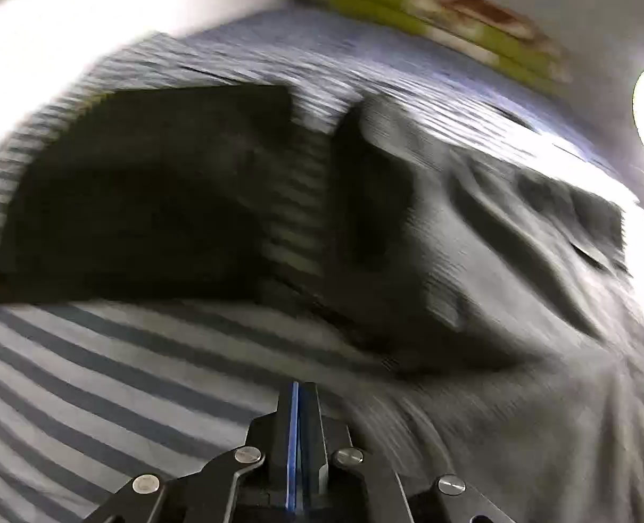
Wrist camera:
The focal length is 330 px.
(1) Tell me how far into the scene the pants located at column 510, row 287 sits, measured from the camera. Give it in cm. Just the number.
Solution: 17.4
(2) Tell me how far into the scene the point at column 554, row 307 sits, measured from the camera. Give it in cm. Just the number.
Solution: 18.0
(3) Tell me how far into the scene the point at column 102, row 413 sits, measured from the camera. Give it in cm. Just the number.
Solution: 11.7
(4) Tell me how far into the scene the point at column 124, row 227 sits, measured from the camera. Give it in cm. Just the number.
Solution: 16.2
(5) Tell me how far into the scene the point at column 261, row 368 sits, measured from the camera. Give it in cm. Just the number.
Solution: 14.7
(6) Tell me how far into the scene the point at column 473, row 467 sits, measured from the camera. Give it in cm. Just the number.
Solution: 11.4
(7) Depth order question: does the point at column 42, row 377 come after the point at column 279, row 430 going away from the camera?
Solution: yes
